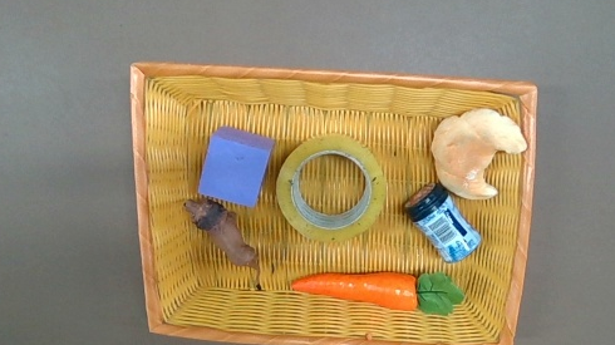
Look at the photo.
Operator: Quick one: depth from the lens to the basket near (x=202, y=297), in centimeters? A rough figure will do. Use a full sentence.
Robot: The camera sees the basket near (x=202, y=297) at a depth of 56 centimeters.
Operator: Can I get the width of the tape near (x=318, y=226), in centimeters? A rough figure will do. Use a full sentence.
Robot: To grasp the tape near (x=318, y=226), the gripper must open about 11 centimeters.
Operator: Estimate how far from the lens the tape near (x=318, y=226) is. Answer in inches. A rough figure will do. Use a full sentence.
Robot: Measured from the camera, the tape near (x=318, y=226) is 20 inches away.
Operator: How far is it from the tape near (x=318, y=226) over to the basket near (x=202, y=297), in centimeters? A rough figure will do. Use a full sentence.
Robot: Measured in 3D, the distance from the tape near (x=318, y=226) to the basket near (x=202, y=297) is 17 centimeters.
